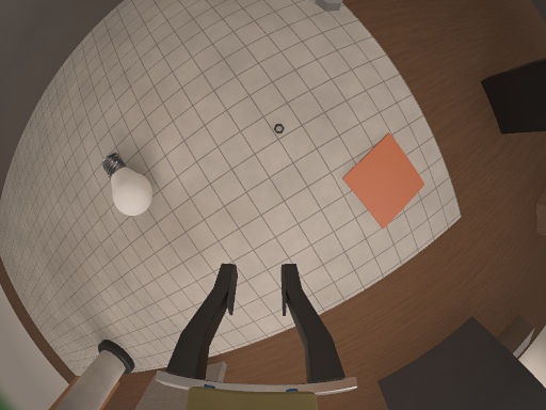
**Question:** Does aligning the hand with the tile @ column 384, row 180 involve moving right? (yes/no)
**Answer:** Yes

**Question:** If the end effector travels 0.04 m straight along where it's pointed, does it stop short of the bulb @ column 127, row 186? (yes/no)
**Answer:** Yes

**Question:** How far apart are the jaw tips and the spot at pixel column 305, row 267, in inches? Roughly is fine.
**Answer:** 5 in

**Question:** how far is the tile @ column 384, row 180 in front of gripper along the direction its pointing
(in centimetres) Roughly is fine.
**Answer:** 10 cm

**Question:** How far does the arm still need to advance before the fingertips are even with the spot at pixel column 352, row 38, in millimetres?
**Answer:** 178 mm

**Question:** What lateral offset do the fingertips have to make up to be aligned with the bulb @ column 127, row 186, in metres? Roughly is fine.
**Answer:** 0.14 m to the left

